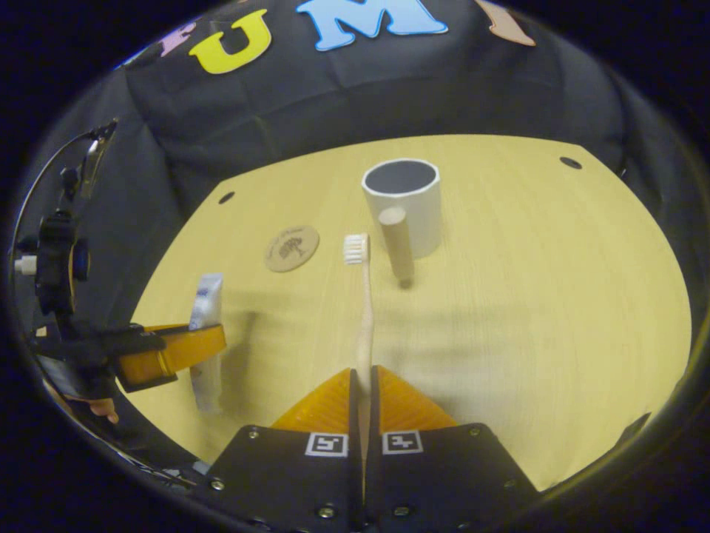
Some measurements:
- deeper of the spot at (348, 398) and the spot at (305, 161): the spot at (305, 161)
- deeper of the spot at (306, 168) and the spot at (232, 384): the spot at (306, 168)
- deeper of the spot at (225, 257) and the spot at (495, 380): the spot at (225, 257)
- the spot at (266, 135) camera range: 660 mm
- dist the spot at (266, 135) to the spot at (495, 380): 881 mm
